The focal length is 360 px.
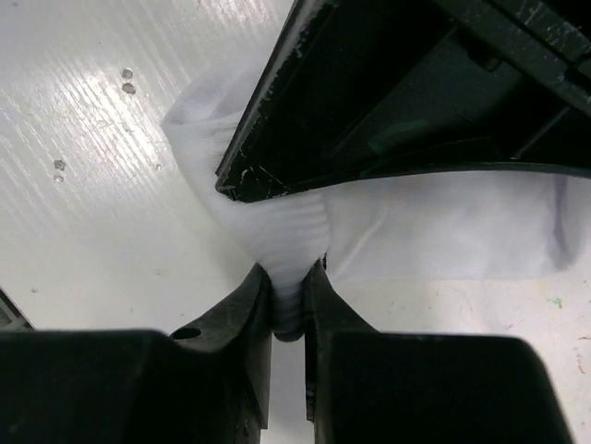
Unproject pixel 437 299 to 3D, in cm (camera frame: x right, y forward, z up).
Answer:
(6.5, 17.5, -3.8)

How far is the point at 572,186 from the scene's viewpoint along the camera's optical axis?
175 mm

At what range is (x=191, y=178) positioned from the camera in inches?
5.39

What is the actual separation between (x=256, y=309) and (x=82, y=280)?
0.297 ft

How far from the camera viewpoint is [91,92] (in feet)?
0.435

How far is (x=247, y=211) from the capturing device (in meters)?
0.127

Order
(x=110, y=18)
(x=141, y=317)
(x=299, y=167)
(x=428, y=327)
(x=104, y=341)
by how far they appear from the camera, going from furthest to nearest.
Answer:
(x=428, y=327) → (x=141, y=317) → (x=110, y=18) → (x=299, y=167) → (x=104, y=341)

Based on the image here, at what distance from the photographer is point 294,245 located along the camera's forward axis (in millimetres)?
130

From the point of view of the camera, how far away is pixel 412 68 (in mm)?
82

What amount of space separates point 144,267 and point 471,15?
0.454ft

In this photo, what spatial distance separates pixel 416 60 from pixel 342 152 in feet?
0.100

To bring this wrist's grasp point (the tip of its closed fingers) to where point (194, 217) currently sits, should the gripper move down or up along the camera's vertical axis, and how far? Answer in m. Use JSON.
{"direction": "up", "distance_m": 0.019}

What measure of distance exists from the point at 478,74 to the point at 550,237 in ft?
0.443

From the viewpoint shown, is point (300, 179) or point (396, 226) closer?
point (300, 179)

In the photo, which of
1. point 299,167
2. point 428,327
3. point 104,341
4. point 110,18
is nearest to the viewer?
point 104,341

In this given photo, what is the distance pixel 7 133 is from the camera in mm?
130

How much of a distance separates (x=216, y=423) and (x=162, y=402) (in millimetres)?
25

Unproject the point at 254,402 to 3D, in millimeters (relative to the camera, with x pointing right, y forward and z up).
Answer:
(-12, 93, -47)

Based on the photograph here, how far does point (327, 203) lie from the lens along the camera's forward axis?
156 mm

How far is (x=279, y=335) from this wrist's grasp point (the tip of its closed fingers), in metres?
0.029

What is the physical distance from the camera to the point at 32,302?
0.468ft

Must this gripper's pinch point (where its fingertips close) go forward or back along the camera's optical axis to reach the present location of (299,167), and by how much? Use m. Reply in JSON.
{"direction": "back", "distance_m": 0.042}

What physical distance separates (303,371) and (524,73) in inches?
5.78

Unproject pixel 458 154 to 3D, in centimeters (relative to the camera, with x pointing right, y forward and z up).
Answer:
(4.2, 9.7, 1.8)

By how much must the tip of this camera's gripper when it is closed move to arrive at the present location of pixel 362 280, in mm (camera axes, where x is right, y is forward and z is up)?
(33, 17, -9)

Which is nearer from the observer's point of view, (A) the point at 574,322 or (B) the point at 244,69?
(B) the point at 244,69
